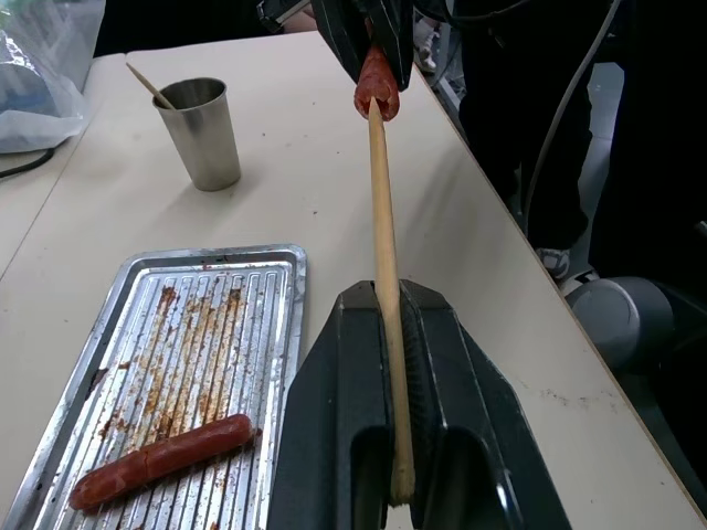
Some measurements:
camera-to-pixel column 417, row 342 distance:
7.1 centimetres
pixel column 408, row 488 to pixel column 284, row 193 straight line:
35.5 centimetres
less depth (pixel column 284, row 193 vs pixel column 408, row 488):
pixel column 408, row 488
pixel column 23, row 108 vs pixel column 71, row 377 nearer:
pixel column 71, row 377
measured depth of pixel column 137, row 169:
44.7 centimetres
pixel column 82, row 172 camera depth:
45.1 centimetres
